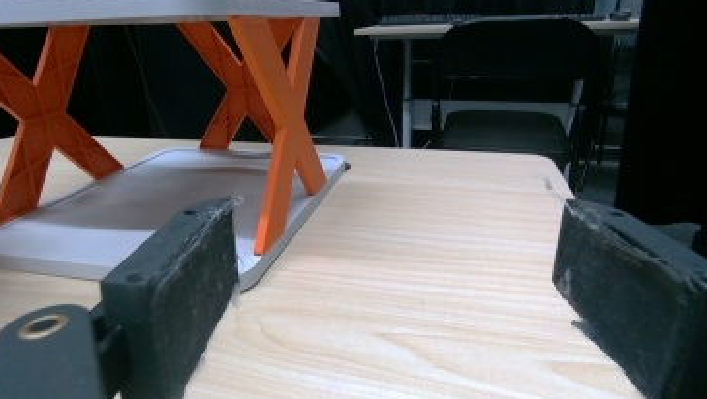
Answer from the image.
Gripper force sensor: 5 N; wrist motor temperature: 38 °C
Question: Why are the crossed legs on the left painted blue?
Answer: They're orange, not blue.

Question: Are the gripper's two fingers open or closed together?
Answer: The gripper's fingers are open, with a wide gap between them.

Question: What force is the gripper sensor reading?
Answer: The gripper force sensor reads 5 N.

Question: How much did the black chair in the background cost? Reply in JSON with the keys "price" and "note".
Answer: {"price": null, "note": "The photo can't show what the chair cost."}

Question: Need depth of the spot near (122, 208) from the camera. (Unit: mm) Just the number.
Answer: 373

